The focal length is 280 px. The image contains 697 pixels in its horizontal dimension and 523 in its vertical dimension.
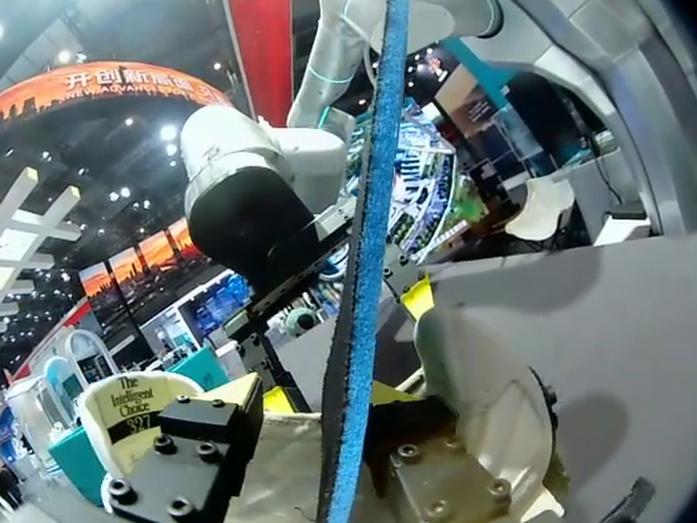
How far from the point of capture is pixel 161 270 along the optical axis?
5.574m

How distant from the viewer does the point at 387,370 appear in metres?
0.346

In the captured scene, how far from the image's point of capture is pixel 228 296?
6.028 meters

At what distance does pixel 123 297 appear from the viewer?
4.983m

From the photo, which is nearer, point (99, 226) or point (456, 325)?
point (456, 325)

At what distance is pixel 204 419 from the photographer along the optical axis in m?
0.065

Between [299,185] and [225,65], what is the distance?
5335 mm

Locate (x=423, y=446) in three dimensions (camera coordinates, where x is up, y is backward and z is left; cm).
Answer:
(-5.1, -6.5, -2.3)

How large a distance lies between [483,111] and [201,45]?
491.8 centimetres

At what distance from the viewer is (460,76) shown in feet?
13.577

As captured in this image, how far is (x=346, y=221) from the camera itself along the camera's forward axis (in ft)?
0.600

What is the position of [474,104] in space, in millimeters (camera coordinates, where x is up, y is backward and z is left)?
(2889, -4247, -2379)

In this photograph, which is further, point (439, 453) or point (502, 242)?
point (502, 242)

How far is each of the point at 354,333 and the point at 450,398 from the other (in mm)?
47

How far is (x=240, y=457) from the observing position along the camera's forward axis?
0.067m

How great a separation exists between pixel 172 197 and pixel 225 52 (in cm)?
378.4

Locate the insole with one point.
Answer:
[357, 277]

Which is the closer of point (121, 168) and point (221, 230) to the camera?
point (221, 230)
